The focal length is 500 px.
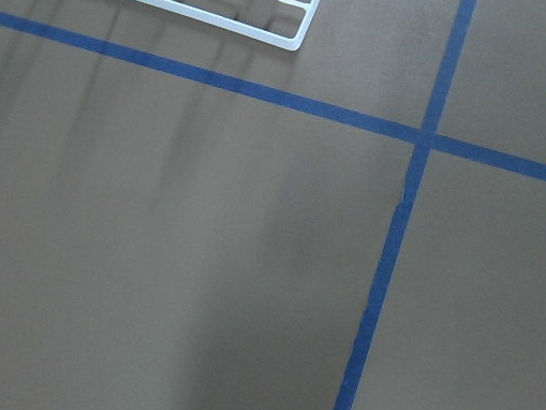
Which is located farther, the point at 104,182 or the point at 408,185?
the point at 104,182

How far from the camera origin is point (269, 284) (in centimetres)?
31.2

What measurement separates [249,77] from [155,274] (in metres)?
0.144

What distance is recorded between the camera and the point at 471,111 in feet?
1.009

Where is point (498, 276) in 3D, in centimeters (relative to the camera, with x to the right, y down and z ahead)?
(13.4, 4.2, 29.3)

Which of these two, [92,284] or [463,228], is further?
[92,284]

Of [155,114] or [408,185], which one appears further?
[155,114]

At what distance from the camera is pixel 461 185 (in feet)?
0.993

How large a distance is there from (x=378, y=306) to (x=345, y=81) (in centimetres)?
14.5

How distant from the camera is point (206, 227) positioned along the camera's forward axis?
0.323m

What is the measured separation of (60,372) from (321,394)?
16.6 centimetres

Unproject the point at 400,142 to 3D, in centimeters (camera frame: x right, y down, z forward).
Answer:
(8.1, -4.0, 31.2)

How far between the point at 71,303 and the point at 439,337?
233 mm

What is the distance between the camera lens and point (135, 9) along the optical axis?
352 millimetres

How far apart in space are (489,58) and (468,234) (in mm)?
114

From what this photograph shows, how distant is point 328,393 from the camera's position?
298 millimetres

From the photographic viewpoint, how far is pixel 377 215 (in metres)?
0.308

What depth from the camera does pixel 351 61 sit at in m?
0.323

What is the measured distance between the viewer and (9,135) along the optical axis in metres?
0.353

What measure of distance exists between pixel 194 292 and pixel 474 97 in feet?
0.710

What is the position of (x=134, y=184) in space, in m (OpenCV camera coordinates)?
(-0.092, -0.014, 0.334)
